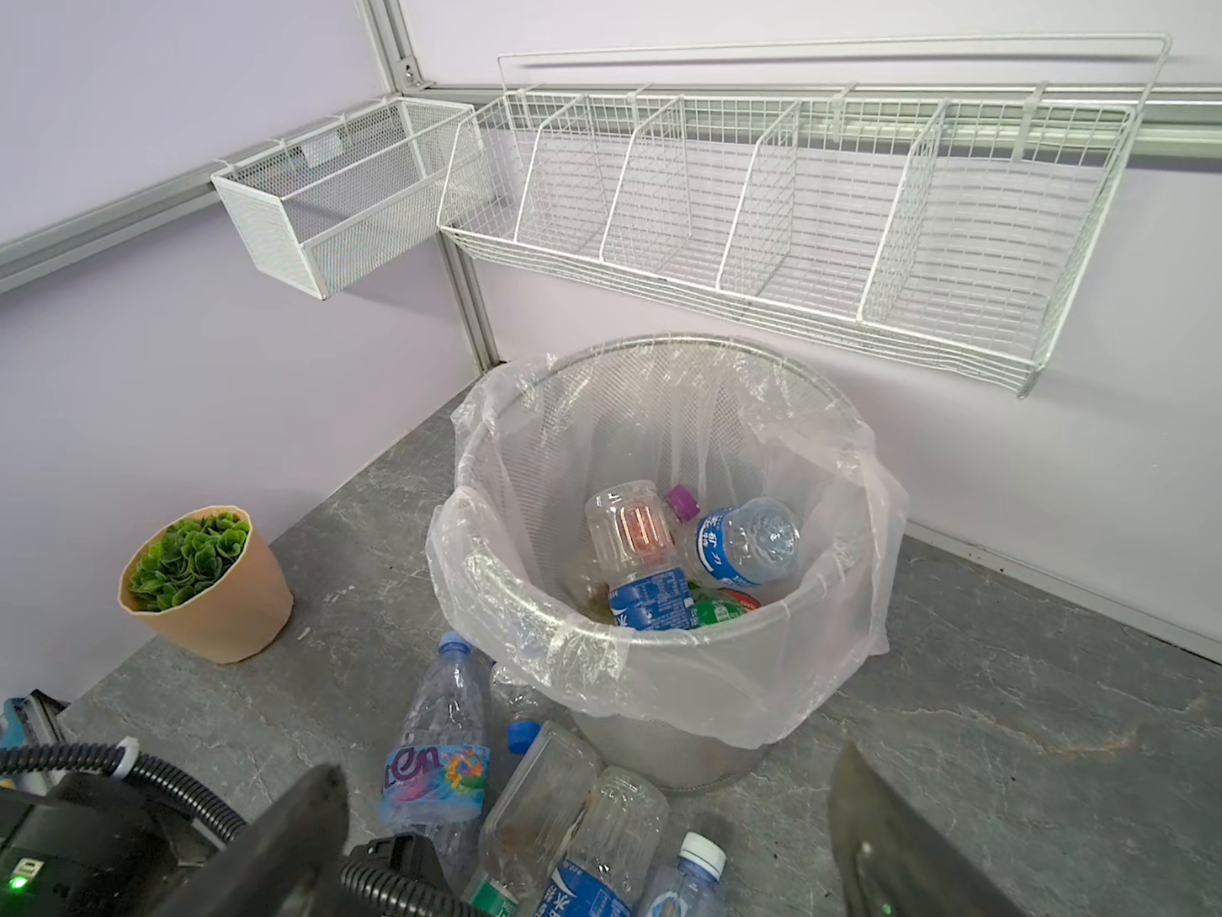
Which has the lower depth value, the plastic bag at 676,409 or the blue label at 581,914?
=> the blue label
What's the actual width across the plastic bag at 676,409 in m?
=> approximately 0.258 m
How far are the plastic bag at 676,409 and the blue label at 581,914 from each other in m?
=> approximately 0.357 m
